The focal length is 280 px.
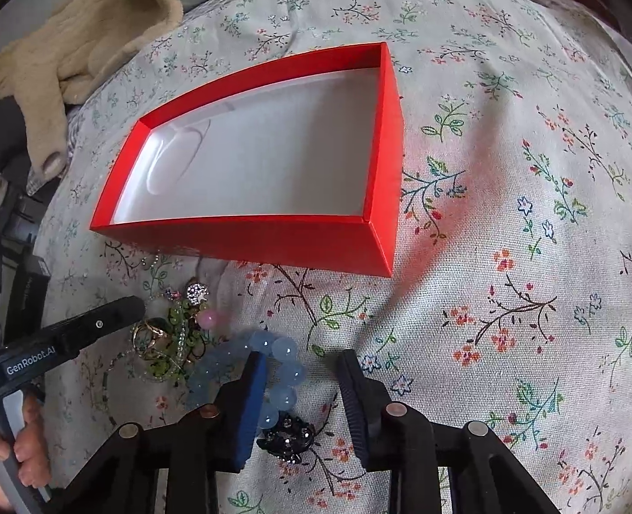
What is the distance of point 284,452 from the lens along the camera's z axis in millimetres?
96

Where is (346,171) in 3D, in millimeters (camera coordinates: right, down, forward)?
(11, -30, 94)

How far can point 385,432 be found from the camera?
67mm

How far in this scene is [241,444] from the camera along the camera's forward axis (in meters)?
0.063

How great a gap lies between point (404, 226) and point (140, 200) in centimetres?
16.1

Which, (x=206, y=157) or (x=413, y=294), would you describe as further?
(x=206, y=157)

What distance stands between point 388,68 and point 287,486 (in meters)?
0.188

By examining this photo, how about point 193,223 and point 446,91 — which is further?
point 446,91

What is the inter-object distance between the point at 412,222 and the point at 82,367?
0.291 metres

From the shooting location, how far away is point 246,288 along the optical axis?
0.453 ft

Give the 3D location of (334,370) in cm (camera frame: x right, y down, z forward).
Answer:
(0.8, 4.9, 11.2)

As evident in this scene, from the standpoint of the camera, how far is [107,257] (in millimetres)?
194

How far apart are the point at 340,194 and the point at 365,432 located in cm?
7.6

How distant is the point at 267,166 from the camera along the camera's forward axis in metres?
0.116

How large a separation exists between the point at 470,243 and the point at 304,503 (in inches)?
5.56

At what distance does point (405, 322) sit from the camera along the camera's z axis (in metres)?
0.109

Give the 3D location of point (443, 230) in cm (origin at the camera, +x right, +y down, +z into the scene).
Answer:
(5.8, -1.3, 11.7)

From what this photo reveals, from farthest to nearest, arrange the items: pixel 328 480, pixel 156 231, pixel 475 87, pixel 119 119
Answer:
pixel 119 119, pixel 475 87, pixel 156 231, pixel 328 480

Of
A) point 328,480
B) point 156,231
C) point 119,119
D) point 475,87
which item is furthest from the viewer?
point 119,119

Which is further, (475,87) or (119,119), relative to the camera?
(119,119)

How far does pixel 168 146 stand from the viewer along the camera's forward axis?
16.2 cm

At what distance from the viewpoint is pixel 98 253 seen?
202 millimetres

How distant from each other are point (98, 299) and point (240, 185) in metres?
0.186
